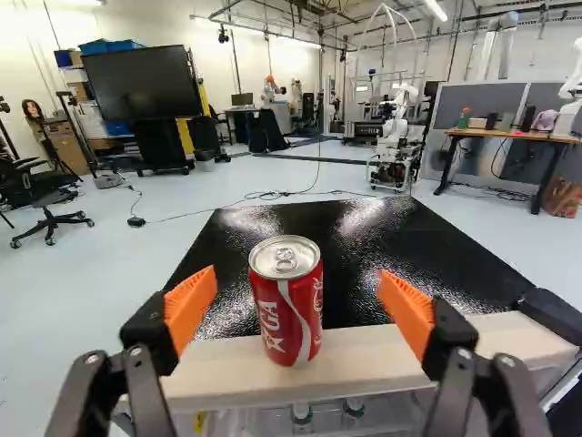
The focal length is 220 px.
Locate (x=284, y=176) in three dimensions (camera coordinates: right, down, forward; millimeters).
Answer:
(-271, -865, 3580)

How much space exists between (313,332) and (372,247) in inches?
8.34

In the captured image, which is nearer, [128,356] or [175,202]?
[128,356]

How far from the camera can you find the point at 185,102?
3.00 metres

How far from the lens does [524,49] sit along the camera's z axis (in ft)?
17.45

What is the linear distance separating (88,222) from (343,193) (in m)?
2.85

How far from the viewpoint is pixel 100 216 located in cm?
246.0

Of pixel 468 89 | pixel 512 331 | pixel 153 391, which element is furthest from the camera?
pixel 468 89

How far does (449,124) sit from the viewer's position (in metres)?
2.65

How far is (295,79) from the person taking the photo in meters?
7.10

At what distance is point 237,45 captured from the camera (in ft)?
19.00

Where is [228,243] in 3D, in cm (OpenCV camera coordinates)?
(-12.6, 2.6, 38.0)

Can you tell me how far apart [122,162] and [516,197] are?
651.2 cm

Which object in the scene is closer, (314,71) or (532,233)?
(532,233)

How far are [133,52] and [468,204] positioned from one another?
4513 millimetres

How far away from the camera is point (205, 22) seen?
204.35 inches

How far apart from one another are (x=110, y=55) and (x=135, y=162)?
2.06 m

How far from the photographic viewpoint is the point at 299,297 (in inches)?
6.02

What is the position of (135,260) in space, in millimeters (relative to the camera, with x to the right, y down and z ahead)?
(-1287, 248, 1675)

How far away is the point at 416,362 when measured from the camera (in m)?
0.19

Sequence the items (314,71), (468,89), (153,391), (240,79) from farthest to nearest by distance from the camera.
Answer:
1. (314,71)
2. (240,79)
3. (468,89)
4. (153,391)

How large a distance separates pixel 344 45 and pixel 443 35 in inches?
109.88

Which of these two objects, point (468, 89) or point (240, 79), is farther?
point (240, 79)
